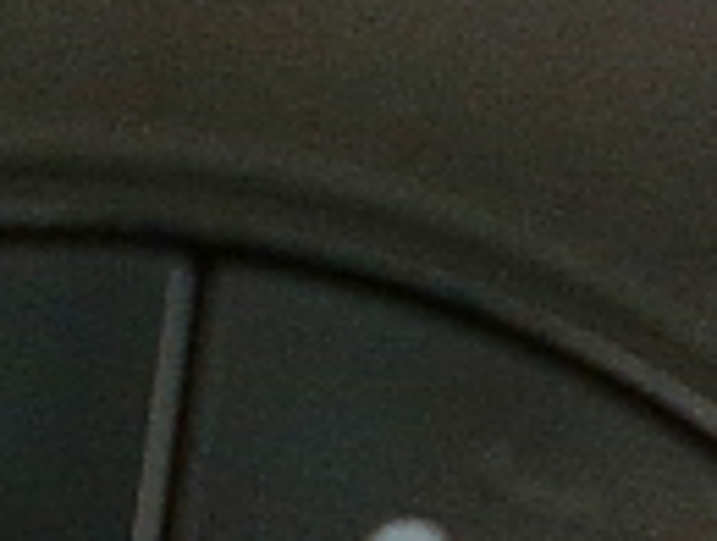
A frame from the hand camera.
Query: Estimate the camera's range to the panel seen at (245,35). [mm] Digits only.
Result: 46
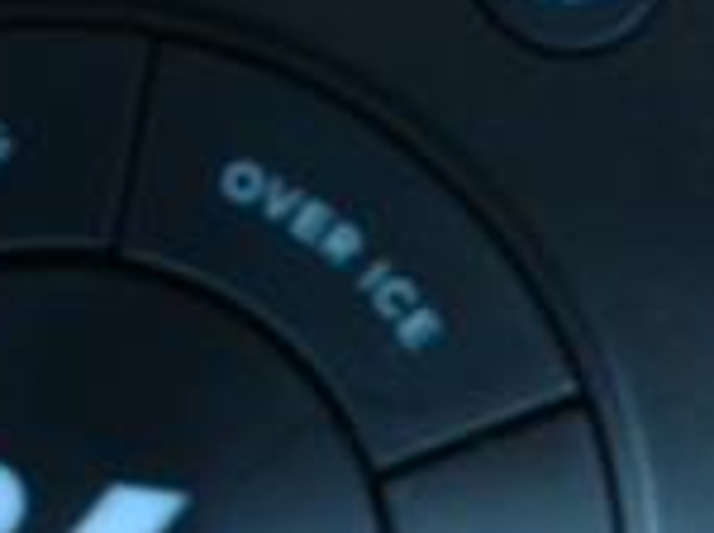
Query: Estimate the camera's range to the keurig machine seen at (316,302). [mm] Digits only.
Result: 84
